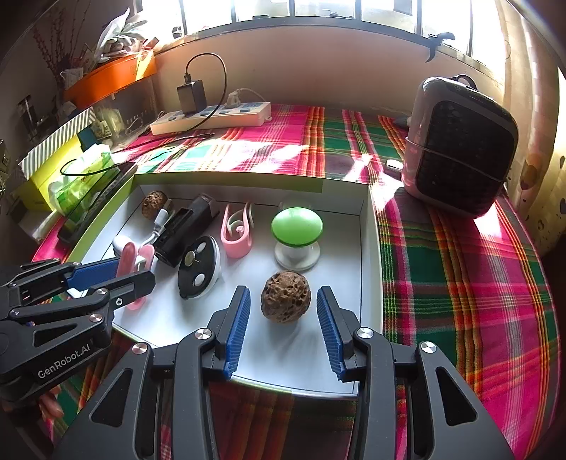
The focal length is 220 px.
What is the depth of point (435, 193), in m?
0.17
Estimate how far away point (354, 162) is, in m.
0.24
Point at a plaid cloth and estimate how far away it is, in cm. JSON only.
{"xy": [464, 285], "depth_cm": 13.3}
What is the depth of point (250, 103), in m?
0.36
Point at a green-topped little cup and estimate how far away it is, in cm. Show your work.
Position in the image: (297, 227)
Opposite edges: (276, 239), (317, 239)
Size in pixels = 317 − 276 = 41 px
True size ≈ 2.5 cm
Depth = focal length × true size ÷ size in pixels = 220 × 2.5 ÷ 41 = 13.4 cm
